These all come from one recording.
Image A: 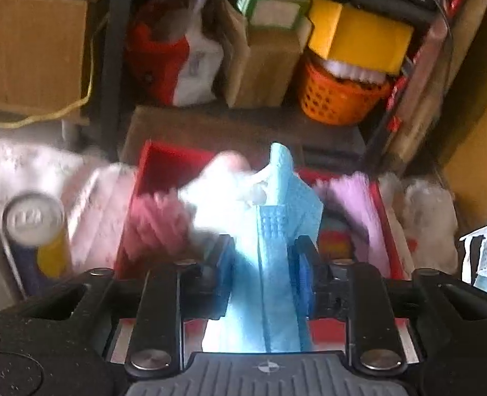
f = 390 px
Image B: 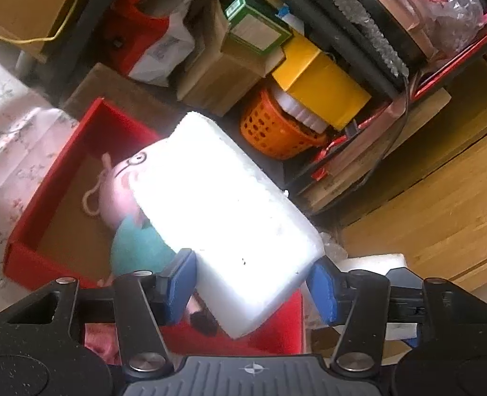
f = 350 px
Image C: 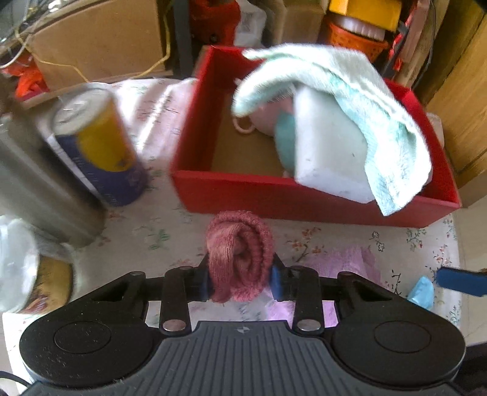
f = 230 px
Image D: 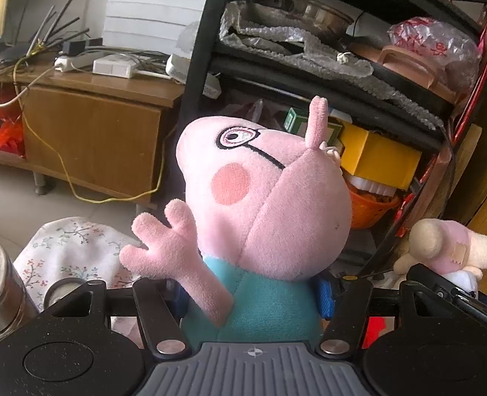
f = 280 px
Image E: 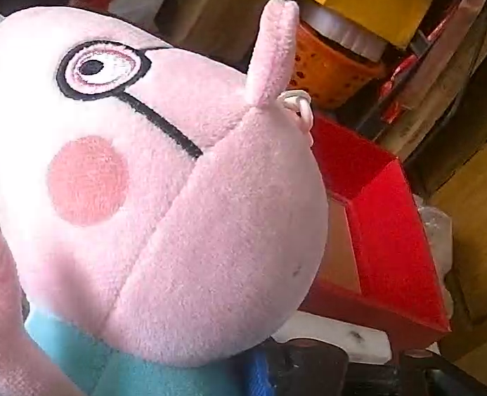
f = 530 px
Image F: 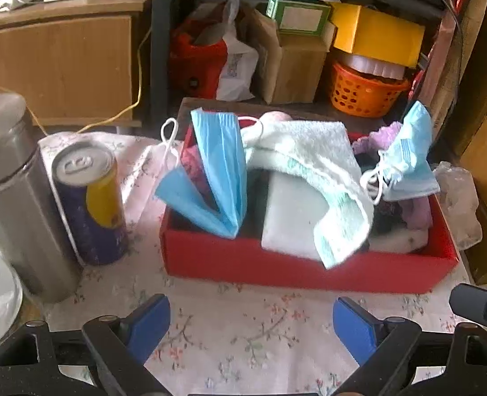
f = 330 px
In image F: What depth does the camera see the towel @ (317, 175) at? roughly 25.2 cm
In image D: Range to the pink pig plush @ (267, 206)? roughly 9.8 cm
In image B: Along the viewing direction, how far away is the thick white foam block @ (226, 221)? roughly 14.0 cm
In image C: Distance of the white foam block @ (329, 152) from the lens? roughly 12.7 cm
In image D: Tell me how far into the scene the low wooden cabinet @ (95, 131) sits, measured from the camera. roughly 55.0 cm
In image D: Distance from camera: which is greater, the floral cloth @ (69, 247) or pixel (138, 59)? pixel (138, 59)
